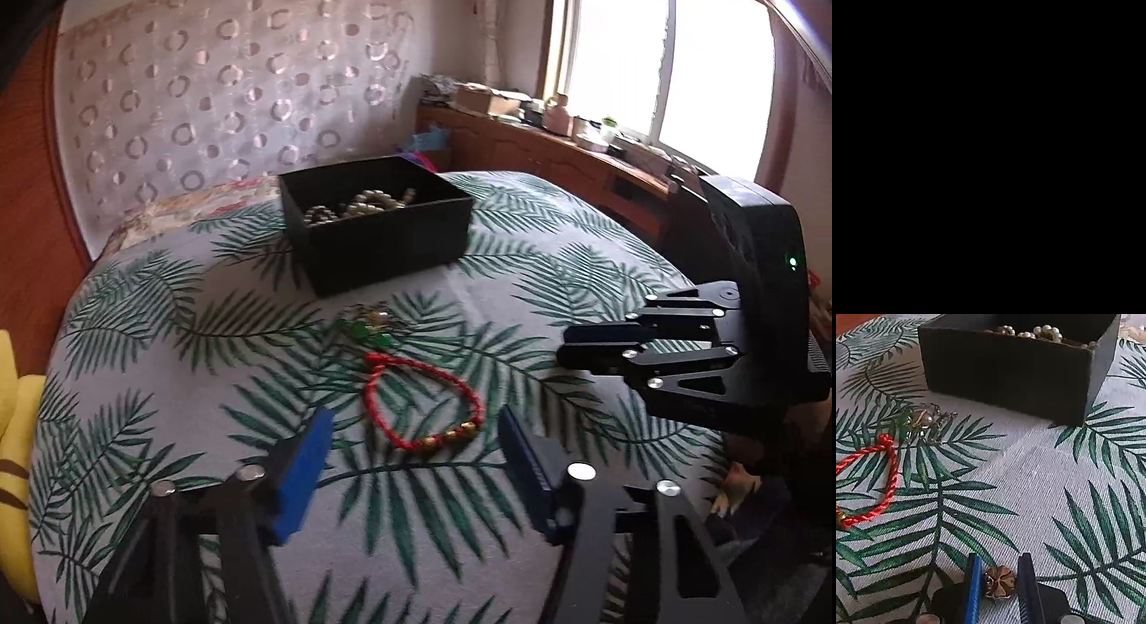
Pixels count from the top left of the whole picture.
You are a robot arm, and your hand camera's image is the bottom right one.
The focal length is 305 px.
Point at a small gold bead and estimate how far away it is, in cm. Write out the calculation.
Pixel: (998, 581)
Edges: (999, 565), (999, 598)
Span in the image = 598 - 565 = 33 px
Actual span ≈ 1.4 cm
Depth = focal length × actual span / span in the image = 305 × 1.4 / 33 = 12.9 cm
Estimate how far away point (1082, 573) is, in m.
0.13
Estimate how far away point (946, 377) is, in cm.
21.5
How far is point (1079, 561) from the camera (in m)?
0.13
